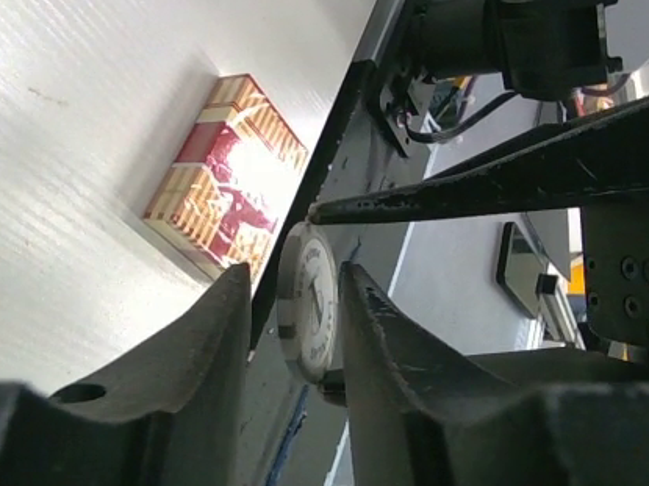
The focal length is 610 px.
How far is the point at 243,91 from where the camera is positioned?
302 mm

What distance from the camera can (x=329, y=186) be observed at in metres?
0.403

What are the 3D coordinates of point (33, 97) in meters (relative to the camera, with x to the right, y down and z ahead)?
(-0.113, -0.057, 0.229)

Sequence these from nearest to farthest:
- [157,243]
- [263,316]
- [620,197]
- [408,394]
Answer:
[408,394] < [620,197] < [157,243] < [263,316]

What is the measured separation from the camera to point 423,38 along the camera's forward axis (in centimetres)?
47.4

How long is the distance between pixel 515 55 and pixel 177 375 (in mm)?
410

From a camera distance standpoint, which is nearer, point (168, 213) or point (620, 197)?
point (620, 197)

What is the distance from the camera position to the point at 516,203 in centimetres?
12.7

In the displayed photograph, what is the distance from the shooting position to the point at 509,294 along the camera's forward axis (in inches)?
28.88

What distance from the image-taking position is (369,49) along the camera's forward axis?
0.439m

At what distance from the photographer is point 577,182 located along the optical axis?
0.396ft

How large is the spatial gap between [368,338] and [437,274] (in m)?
0.473

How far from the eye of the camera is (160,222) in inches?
10.80

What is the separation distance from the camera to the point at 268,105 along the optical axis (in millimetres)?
318

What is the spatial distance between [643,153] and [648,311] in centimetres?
5.6

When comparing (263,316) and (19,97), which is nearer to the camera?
(19,97)

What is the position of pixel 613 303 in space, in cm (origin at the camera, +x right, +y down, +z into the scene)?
(7.7, 1.6, 16.6)

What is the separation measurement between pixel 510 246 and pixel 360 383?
648 mm

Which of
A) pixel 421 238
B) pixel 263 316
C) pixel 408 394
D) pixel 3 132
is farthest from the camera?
pixel 421 238

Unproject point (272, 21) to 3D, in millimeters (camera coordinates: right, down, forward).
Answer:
(-30, -130, 350)

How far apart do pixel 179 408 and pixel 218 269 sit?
0.242m

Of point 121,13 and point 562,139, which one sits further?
point 121,13

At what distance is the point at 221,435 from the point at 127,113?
0.683 ft
